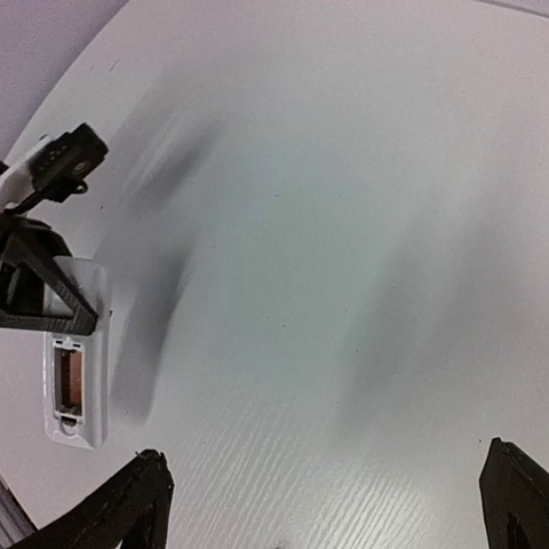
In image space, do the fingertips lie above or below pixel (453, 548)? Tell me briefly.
The fingertips appear above pixel (453, 548) in the camera image.
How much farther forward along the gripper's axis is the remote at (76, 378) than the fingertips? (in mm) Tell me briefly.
About 108 millimeters, forward only.
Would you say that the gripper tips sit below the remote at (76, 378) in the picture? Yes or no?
Yes.
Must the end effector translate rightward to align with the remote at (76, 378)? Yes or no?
no
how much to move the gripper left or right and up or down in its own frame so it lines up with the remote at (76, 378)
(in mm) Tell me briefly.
Go 167 millimeters to the left and 71 millimeters down.
